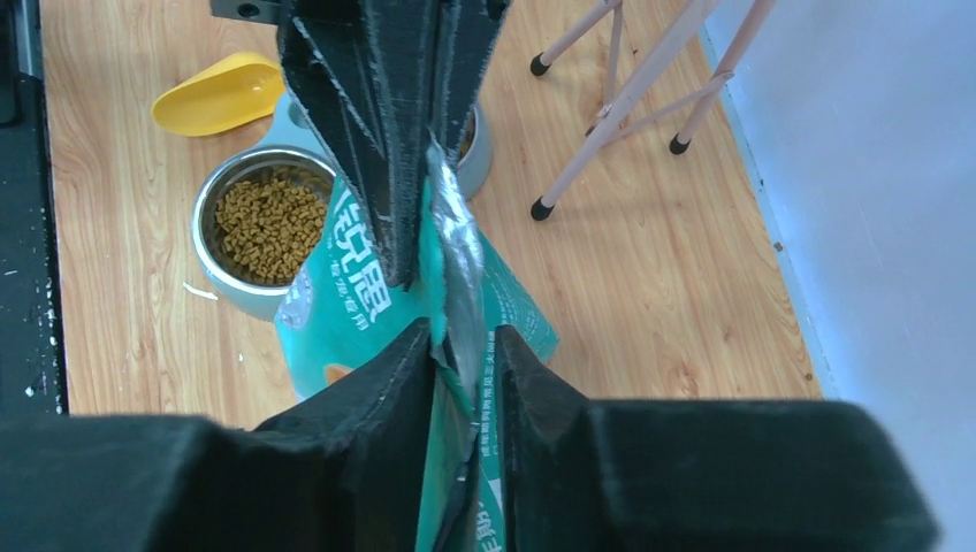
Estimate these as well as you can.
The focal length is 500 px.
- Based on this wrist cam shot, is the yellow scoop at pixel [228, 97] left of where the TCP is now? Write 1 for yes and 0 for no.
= 1
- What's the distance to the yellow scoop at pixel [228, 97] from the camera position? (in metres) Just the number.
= 0.459
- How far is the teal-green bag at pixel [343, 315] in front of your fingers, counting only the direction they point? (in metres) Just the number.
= 0.026
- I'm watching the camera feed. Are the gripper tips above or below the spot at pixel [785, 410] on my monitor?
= above
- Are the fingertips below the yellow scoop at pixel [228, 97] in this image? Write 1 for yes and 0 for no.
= 1
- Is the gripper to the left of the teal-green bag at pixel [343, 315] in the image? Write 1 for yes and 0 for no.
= 0
